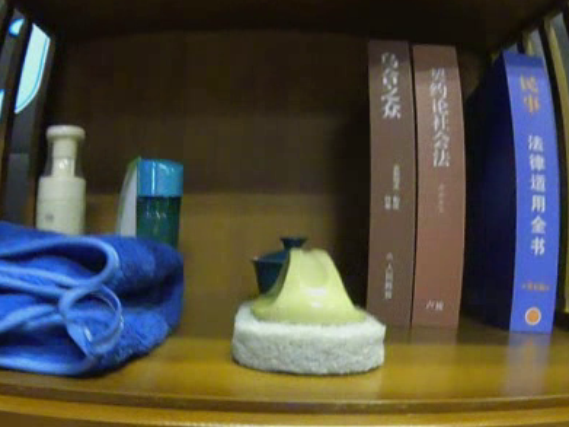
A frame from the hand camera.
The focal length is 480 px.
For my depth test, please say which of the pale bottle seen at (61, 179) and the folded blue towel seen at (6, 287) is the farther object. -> The pale bottle
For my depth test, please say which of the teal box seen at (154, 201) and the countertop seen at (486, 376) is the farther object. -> The teal box
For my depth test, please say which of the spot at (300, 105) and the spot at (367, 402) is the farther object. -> The spot at (300, 105)
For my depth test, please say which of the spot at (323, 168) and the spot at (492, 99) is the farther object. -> The spot at (323, 168)
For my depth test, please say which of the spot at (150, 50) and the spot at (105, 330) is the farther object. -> The spot at (150, 50)
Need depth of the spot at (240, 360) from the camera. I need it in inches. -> 7.9 in
